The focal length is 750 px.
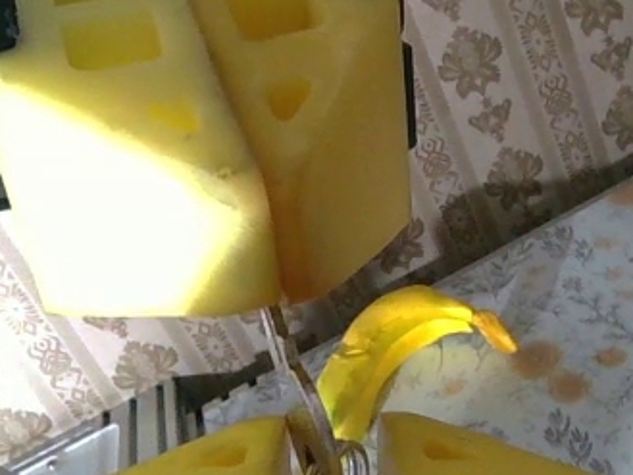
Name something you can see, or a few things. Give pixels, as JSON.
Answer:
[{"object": "key", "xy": [278, 335]}]

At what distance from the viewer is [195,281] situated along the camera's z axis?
3.05 inches

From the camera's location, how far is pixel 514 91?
2.433ft

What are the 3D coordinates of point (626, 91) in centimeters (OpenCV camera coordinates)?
(32.4, -15.3, 76.9)

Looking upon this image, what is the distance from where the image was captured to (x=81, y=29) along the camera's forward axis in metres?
0.084

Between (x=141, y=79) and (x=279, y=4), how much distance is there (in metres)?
0.022

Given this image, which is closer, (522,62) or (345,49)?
(345,49)

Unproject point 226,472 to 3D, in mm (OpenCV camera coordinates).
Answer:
(-9, 23, 77)

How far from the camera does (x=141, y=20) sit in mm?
85

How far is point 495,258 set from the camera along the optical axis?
2.340ft

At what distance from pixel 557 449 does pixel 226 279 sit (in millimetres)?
488

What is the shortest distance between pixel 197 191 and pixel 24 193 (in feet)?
0.081

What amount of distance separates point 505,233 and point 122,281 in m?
0.755

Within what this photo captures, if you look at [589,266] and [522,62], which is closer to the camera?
[589,266]

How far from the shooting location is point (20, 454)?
0.775 m

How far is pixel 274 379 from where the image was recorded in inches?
27.84

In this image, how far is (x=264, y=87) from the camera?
0.079 metres

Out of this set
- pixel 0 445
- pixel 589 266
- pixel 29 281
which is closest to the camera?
pixel 589 266
